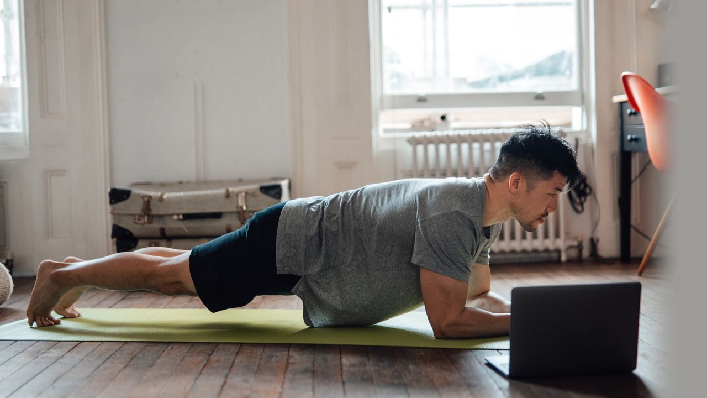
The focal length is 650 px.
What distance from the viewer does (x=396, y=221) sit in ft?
5.77

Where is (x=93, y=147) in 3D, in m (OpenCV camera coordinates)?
(-1.44, -0.28, 3.60)

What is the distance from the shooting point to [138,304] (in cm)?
252

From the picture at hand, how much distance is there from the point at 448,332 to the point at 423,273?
0.20 meters

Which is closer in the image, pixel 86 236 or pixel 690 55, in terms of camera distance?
pixel 690 55

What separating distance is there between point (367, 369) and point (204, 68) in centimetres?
254

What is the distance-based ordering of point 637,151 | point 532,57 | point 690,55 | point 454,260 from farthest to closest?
point 532,57 → point 637,151 → point 454,260 → point 690,55

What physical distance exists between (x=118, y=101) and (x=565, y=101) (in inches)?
101

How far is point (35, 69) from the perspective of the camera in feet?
11.7

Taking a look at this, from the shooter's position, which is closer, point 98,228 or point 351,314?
point 351,314

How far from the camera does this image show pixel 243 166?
12.1 feet

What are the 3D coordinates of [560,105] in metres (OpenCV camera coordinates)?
(1.22, -0.55, 3.82)

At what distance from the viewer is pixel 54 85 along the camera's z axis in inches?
141

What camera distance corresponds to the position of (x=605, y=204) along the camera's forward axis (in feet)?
12.0

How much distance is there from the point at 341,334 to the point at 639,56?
2.69m

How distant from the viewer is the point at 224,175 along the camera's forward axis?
369 cm

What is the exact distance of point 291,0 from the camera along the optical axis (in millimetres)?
3609

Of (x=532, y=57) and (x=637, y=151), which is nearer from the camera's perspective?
(x=637, y=151)

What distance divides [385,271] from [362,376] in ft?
1.13

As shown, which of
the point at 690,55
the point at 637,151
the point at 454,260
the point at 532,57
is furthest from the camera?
the point at 532,57

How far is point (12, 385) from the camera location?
1.50 metres

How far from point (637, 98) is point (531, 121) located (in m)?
1.07

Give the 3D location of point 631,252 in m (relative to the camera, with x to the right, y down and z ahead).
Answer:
(1.59, 0.31, 3.71)
